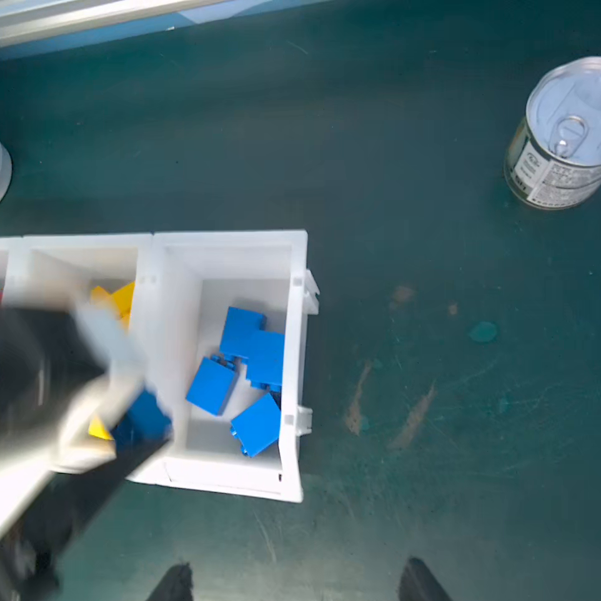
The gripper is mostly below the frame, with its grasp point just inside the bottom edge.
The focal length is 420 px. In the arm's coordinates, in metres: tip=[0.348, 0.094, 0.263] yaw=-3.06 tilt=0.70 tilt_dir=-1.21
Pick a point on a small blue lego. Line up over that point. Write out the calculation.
Small blue lego: at (244, 321)
Spot straight below the gripper: (354, 482)
Error right in the picture: about -0.087 m
Error up in the picture: about 0.126 m
Picture right, in the arm's axes = (cos(yaw), sin(yaw)) = (cos(-3.06), sin(-3.06)) = (-0.997, -0.082)
Picture up, in the arm's axes = (-sin(yaw), cos(yaw)) = (0.082, -0.997)
Move = error right * picture right + error up * picture up = -0.087 * (-0.997, -0.082) + 0.126 * (0.082, -0.997) = (0.097, -0.118) m
Target = tip + move = (0.348, 0.094) + (0.097, -0.118) = (0.445, -0.024) m
Length of the move = sqrt(0.097^2 + (-0.118)^2) = 0.153 m
Lined up before moving (within 0.02 m)? 0.153 >= 0.02, so no
